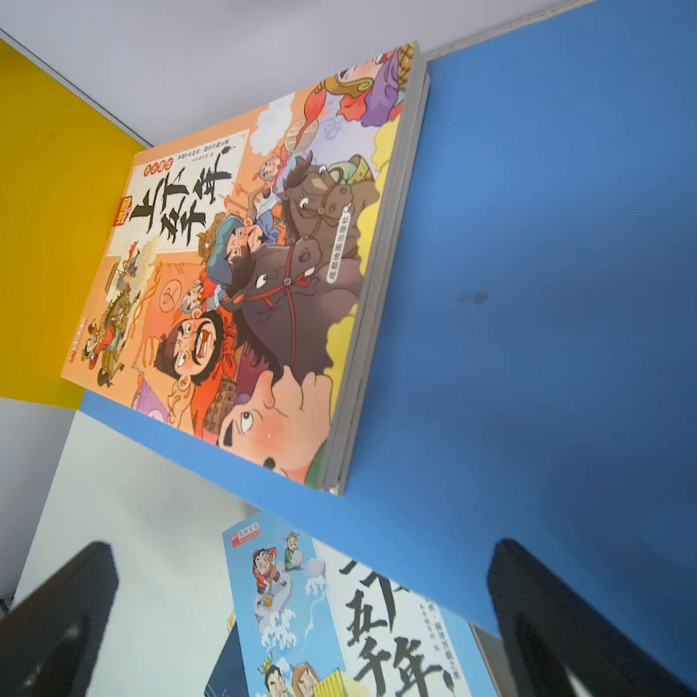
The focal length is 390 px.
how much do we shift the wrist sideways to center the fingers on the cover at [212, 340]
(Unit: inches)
Left by 1.6in.
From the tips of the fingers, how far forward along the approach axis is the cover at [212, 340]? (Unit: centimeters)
~10.4cm.
